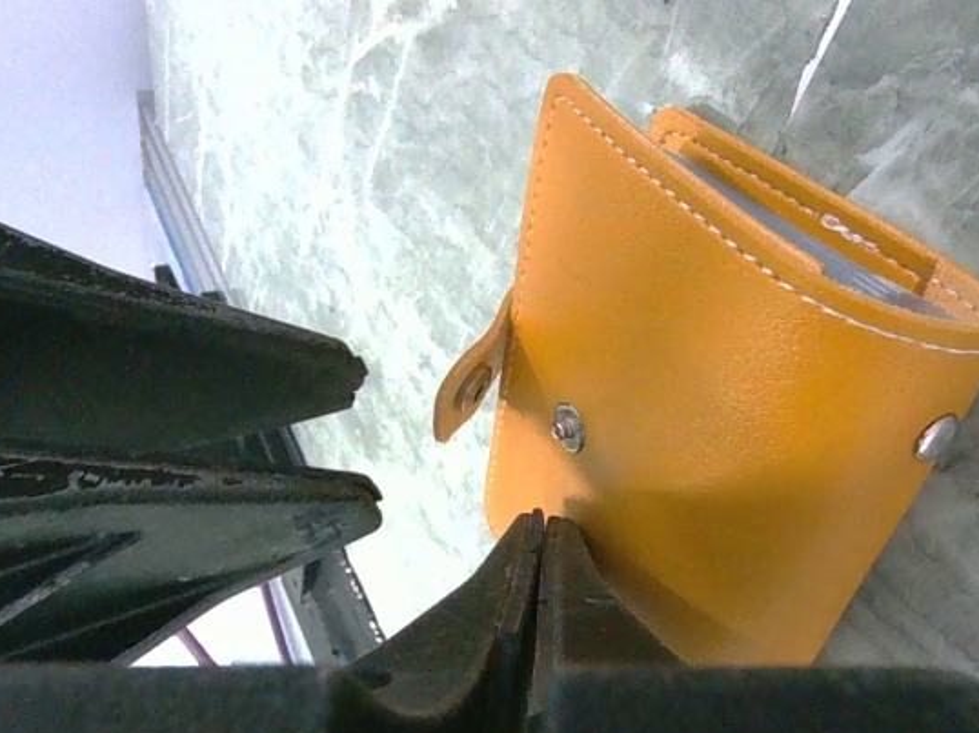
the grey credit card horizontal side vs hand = Right
